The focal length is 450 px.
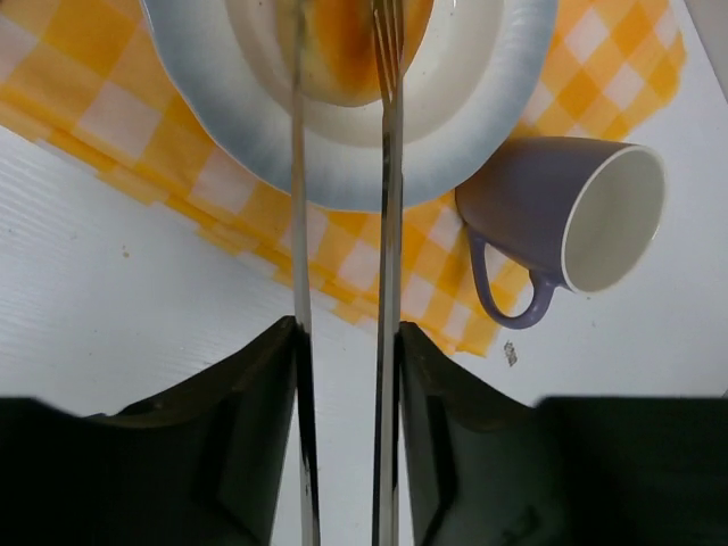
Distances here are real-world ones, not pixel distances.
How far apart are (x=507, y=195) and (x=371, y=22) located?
0.412 feet

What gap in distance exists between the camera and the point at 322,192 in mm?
218

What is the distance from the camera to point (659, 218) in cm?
24.9

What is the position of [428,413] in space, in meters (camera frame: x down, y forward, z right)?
(0.023, 0.075, 0.011)

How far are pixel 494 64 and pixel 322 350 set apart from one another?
0.672 feet

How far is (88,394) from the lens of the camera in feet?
0.795

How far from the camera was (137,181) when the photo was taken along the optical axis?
0.203 m

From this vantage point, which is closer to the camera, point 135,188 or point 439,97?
point 135,188

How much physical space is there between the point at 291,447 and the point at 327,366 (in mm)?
68

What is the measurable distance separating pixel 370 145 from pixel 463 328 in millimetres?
170

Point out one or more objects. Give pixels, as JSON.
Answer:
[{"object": "bread", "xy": [341, 51]}]

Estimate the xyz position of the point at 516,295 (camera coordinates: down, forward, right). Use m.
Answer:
(0.014, 0.352, 0.121)

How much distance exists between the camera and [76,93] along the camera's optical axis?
18.1 centimetres

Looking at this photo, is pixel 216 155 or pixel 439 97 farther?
pixel 439 97

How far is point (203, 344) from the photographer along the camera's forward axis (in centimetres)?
26.4

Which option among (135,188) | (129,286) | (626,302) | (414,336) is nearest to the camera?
(414,336)

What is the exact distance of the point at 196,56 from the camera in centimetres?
17.6

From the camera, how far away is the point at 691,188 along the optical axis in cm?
44.5
